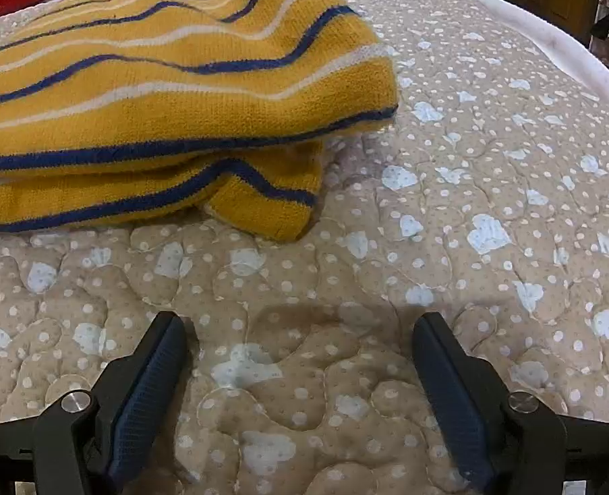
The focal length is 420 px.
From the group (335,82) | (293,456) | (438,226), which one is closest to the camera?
(293,456)

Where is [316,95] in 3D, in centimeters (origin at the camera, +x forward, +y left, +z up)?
(10.9, -0.3, 4.2)

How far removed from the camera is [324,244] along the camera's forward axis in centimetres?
13.0

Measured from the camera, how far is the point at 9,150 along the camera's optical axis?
10.7cm

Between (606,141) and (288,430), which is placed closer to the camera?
(288,430)

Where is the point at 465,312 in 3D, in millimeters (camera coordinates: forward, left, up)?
(110, -45, -19)

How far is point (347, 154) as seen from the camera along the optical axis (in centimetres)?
16.3

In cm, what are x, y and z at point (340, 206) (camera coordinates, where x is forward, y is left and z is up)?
(14.2, -1.2, 1.4)

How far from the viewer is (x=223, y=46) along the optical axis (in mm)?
129

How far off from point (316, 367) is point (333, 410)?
1.2cm

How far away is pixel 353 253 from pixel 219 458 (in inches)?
2.85

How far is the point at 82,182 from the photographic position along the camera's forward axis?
122 mm

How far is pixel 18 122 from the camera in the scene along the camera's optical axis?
0.362 ft

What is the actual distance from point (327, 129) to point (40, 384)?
110mm

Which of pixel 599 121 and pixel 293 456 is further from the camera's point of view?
pixel 599 121

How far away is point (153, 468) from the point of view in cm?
8.0

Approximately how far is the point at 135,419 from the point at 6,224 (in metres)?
0.102

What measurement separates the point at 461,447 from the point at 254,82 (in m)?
0.112

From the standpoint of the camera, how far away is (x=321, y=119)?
0.111m

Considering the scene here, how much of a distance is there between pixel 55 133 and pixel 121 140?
2.5 cm

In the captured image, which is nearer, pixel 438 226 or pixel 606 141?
pixel 438 226

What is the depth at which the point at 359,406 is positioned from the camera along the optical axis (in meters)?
0.092

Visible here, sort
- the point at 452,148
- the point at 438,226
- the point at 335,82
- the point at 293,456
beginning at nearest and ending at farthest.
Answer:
the point at 293,456
the point at 335,82
the point at 438,226
the point at 452,148
